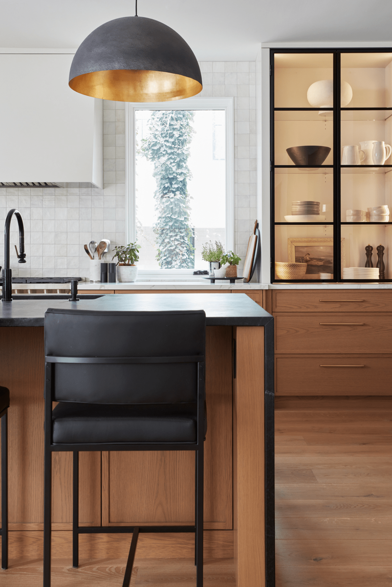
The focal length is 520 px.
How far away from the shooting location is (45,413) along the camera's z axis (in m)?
1.31

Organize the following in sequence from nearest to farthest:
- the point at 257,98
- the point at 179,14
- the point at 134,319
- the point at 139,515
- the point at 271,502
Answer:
the point at 134,319 → the point at 271,502 → the point at 139,515 → the point at 179,14 → the point at 257,98

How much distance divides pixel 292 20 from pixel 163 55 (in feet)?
7.39

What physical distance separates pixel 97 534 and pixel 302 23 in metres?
3.38

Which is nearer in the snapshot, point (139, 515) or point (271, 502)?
point (271, 502)

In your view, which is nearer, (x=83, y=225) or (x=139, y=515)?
(x=139, y=515)

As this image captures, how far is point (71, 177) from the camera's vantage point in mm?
3894

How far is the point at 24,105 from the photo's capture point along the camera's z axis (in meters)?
3.87

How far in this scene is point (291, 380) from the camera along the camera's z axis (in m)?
3.70

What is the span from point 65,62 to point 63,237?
132cm

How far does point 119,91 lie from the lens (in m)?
2.14

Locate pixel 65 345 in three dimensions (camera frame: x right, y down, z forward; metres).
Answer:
(-0.32, 0.13, 1.28)

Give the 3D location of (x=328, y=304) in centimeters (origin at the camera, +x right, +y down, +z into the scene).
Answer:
(94, 8, 372)

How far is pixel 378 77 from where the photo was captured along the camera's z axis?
401 cm

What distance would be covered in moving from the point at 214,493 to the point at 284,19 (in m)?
3.09

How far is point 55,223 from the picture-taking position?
428 cm

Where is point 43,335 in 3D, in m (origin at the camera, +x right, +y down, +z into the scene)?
(-0.52, 0.14, 1.77)

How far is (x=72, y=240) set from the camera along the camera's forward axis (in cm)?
430

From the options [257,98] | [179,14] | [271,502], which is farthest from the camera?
[257,98]

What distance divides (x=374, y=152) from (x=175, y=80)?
2.25 metres

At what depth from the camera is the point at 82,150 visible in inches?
153

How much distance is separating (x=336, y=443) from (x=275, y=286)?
3.94ft

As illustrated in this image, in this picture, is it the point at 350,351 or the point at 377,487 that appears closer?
the point at 377,487
